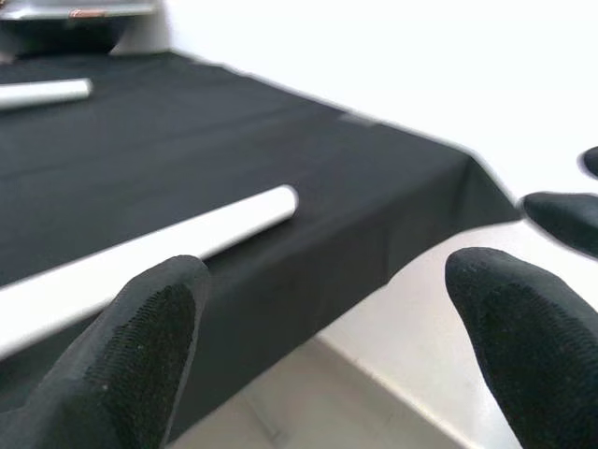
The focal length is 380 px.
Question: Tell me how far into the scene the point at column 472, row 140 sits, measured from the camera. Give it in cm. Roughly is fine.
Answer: 56 cm

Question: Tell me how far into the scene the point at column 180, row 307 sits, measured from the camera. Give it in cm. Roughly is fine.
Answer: 8 cm

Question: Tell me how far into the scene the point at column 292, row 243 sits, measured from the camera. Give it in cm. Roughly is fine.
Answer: 34 cm

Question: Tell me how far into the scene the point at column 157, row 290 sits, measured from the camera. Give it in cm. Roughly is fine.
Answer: 8 cm

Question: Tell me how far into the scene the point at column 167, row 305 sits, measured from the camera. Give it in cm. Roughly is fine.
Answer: 8 cm

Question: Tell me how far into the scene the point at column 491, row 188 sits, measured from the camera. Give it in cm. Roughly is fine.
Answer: 51 cm

